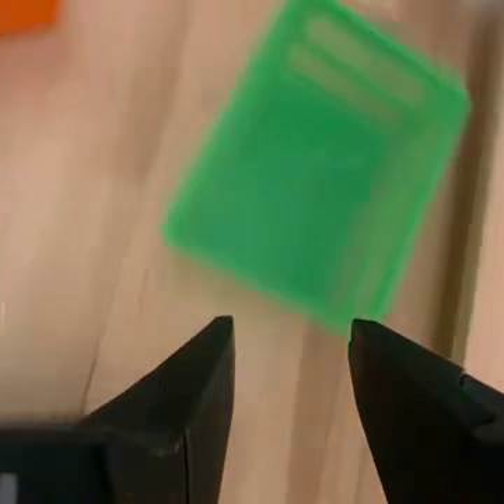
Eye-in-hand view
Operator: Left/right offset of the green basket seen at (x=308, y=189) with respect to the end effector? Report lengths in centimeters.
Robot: 2.2 cm right or so.
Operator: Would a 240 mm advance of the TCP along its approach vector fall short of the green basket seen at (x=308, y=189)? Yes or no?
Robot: no
